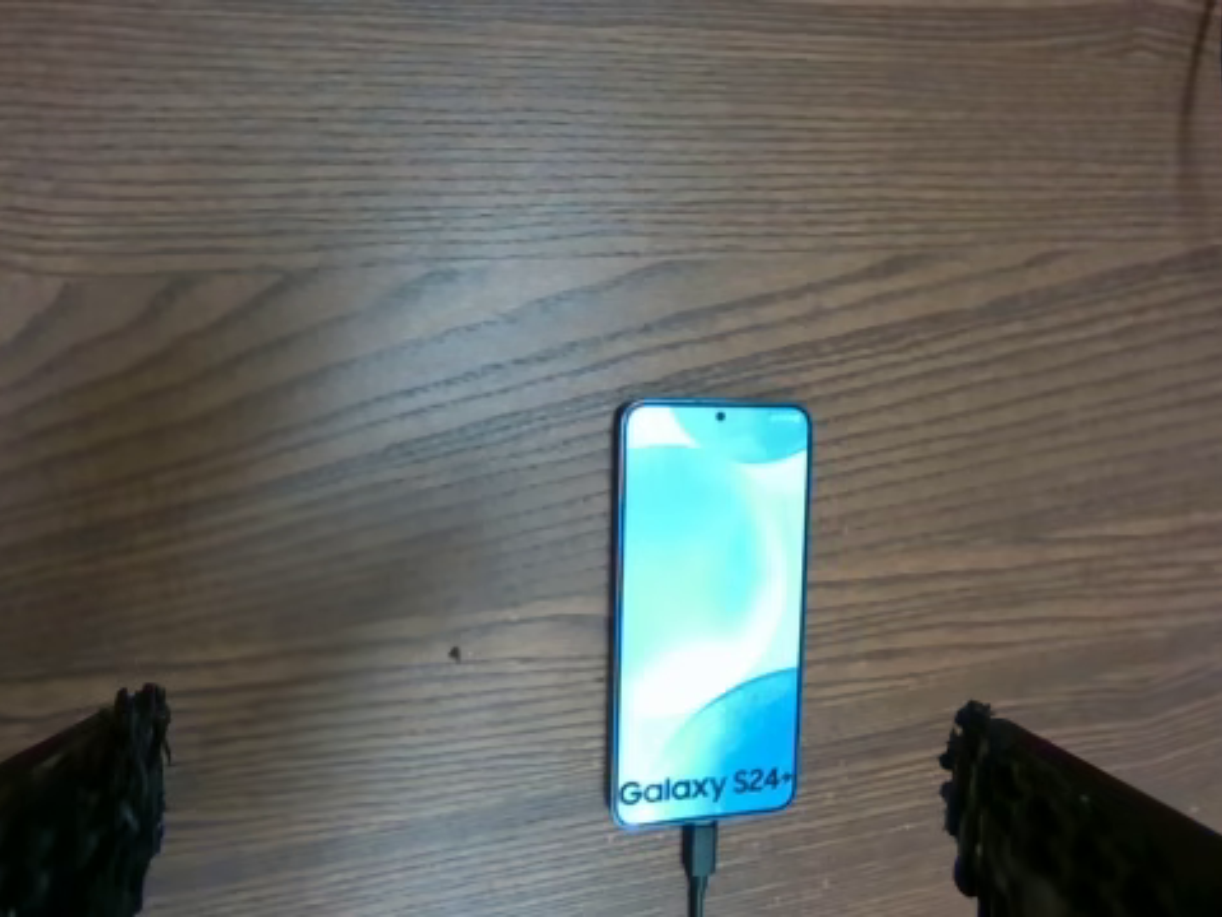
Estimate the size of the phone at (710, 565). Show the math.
True size ≈ 15.7 cm
Opposite edges: (702, 819), (716, 401)
Size in pixels = √((716 − 702)² + (819 − 401)²) = 418 px
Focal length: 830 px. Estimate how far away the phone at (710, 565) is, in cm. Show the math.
Distance from the camera = focal length × true size ÷ size in pixels = 830 × 15.7 ÷ 418 = 31.2 cm
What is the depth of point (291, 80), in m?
0.265
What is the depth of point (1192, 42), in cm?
35.3
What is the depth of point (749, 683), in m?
0.312
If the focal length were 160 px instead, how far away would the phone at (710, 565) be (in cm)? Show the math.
Distance from the camera = focal length × true size ÷ size in pixels = 160 × 15.7 ÷ 418 = 6.0 cm
